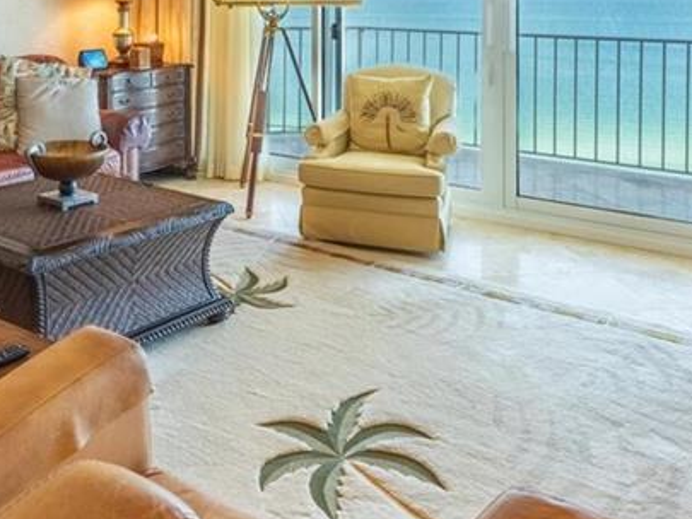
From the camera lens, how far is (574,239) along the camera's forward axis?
201 inches

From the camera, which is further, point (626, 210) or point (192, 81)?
point (192, 81)

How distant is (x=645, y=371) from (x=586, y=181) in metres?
2.68

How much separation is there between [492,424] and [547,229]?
255cm

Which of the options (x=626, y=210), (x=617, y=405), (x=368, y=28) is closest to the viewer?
(x=617, y=405)

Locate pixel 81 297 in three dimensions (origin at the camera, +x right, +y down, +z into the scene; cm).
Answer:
(-88, 13, 302)

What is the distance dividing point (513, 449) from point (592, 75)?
3596mm

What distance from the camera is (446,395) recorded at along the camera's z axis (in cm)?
307

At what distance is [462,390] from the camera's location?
3.11 metres

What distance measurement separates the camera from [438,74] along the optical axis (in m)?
4.96

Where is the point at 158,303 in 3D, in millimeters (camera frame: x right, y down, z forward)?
(-689, 156, 3358)

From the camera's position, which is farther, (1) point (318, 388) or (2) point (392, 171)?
(2) point (392, 171)

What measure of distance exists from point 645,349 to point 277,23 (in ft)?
9.09

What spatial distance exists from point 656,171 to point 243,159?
257 centimetres

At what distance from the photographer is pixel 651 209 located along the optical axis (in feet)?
17.6

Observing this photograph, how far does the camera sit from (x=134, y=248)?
10.4 ft

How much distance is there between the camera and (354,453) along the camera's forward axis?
2.66m

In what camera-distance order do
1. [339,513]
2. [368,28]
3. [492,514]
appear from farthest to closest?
[368,28]
[339,513]
[492,514]

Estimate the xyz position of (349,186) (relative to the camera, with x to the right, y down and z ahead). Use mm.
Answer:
(6, -369, 4695)

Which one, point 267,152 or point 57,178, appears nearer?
point 57,178

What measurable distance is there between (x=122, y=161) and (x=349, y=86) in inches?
51.9

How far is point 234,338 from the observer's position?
3462 mm

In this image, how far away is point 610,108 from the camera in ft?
19.0
